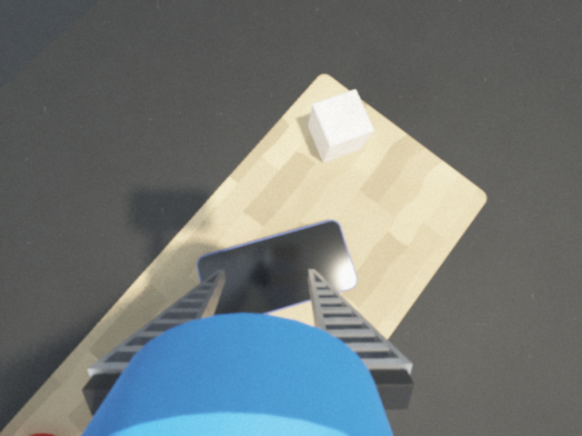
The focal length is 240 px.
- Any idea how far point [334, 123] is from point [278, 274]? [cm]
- 16.2 centimetres
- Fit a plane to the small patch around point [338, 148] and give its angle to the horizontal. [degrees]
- 90 deg
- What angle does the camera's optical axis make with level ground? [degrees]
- 82 deg
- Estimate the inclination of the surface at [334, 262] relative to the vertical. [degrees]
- 90 deg
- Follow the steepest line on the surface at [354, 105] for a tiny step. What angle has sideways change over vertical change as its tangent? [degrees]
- 90 deg
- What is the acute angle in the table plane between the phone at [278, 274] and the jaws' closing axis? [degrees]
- 16 deg
